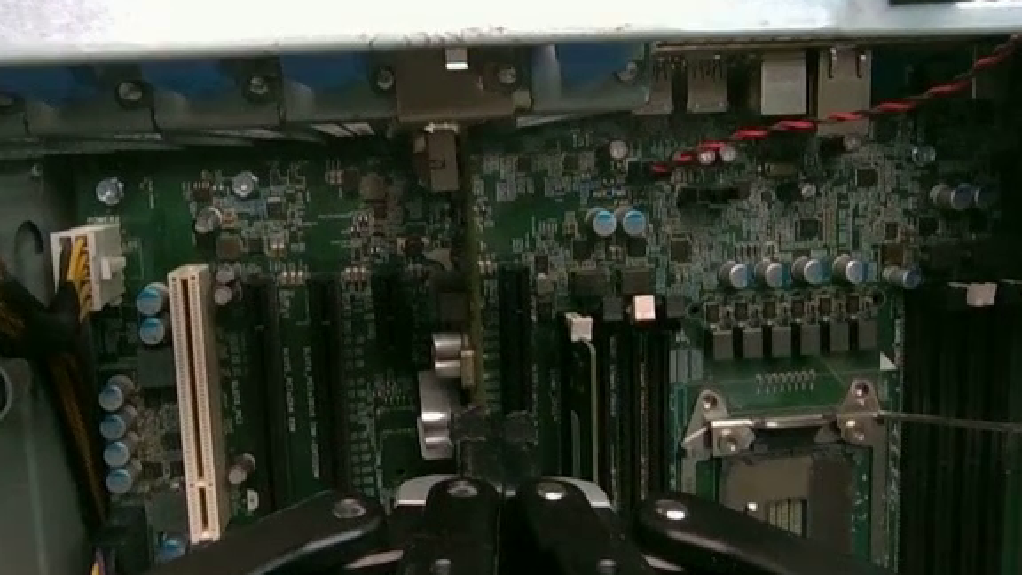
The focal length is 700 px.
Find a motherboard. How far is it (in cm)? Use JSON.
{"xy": [673, 286], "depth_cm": 23.8}
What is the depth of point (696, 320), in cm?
24.0
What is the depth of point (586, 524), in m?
0.10
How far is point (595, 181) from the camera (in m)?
0.23
